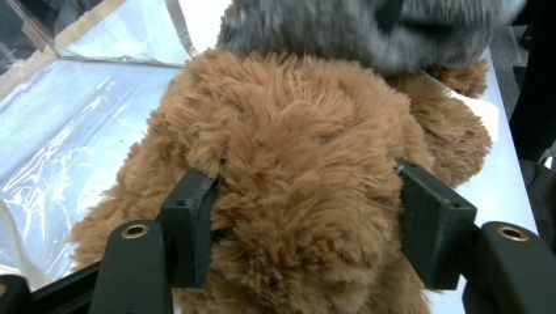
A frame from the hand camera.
Pixel (451,101) appears at a camera distance of 12.3 cm.
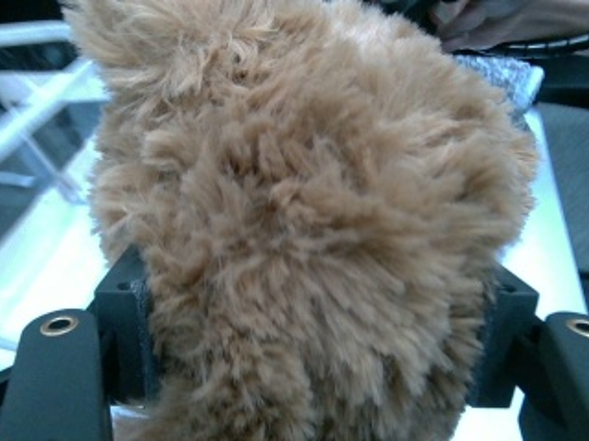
Pixel (109,335) appears at a camera distance of 7.1 cm.
